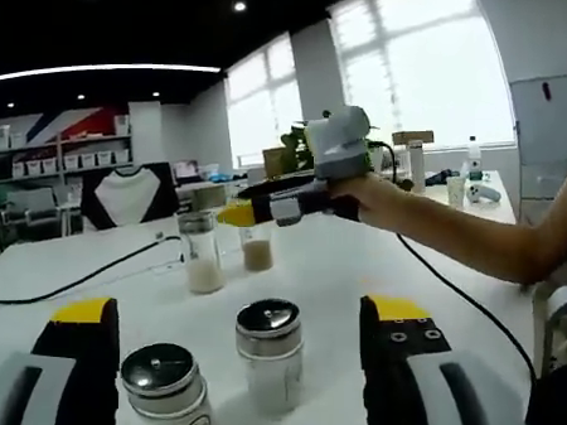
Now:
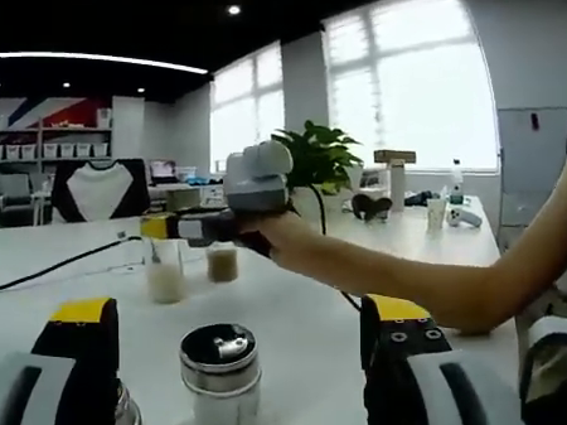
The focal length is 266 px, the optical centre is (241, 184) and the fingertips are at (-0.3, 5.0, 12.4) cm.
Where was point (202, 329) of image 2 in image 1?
[253, 305]
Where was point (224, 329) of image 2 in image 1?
[271, 303]
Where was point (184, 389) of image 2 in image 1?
[239, 358]
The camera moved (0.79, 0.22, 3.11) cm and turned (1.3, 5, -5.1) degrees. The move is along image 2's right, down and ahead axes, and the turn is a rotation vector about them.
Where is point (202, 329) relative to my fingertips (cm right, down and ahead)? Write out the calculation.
Match in image 1: (253, 305)
Lens distortion: too large to triangulate
Estimated depth ≈ 13.9 cm
Right of the camera ≈ -2.3 cm
Down from the camera ≈ 8.6 cm
Offset = (right, down, depth) − fingertips = (-2.3, 8.6, 13.9) − (-0.3, 5.0, 12.4) = (-2.0, 3.6, 1.5) cm
Between the fingers? no
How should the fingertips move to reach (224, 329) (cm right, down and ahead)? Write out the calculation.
Match in image 1: (271, 303)
Lens distortion: too large to triangulate
Estimated depth ≈ 13.9 cm
Right of the camera ≈ -1.0 cm
Down from the camera ≈ 8.5 cm
Offset = (right, down, depth) − fingertips = (-1.0, 8.5, 13.9) − (-0.3, 5.0, 12.4) = (-0.7, 3.5, 1.5) cm
Between the fingers? no
